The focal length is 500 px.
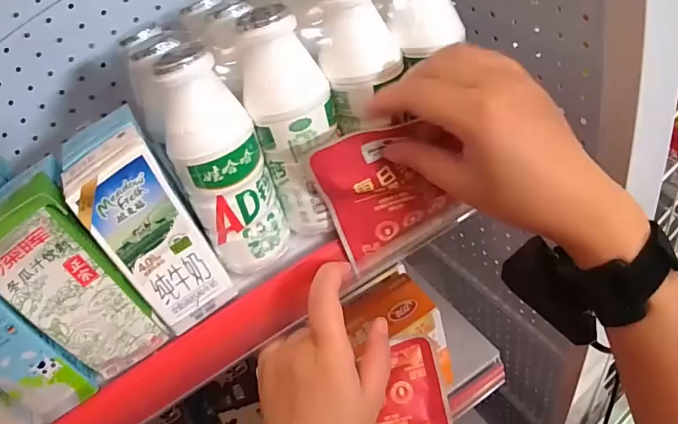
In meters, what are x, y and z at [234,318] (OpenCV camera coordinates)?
(-0.066, 0.066, 0.306)

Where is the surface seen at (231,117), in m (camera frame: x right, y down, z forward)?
(-0.057, -0.051, 0.259)

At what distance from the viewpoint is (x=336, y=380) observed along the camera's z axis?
0.901ft

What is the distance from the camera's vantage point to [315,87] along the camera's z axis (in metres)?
0.278

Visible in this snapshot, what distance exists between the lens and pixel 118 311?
0.865 feet

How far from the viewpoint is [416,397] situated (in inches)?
12.06

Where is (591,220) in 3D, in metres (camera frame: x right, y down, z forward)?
(0.120, 0.000, 0.218)

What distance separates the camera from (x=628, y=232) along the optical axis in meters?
0.219

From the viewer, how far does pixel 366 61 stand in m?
0.274

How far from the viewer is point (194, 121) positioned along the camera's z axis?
25.1 centimetres

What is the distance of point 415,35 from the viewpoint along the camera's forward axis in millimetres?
291

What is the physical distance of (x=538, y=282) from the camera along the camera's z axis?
26.8 centimetres
